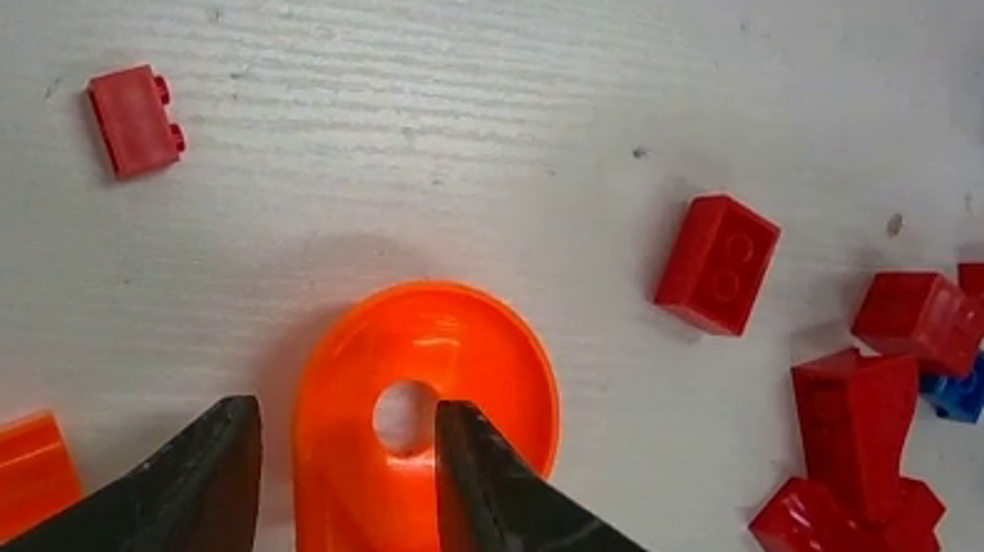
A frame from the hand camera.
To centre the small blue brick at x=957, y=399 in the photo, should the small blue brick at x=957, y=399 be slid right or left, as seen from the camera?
Left.
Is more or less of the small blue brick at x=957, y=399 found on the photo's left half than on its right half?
Less.
